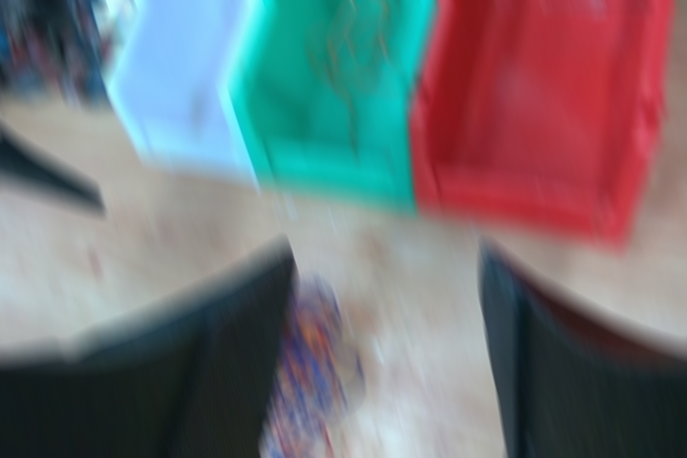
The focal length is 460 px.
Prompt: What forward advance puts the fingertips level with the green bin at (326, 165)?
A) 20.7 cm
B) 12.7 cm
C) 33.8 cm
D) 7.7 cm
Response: B) 12.7 cm

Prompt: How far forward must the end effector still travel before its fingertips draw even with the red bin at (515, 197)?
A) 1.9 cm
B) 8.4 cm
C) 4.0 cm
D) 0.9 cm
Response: B) 8.4 cm

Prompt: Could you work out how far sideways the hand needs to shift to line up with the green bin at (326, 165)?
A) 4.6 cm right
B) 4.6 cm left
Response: B) 4.6 cm left

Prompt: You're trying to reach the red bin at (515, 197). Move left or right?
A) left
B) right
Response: B) right

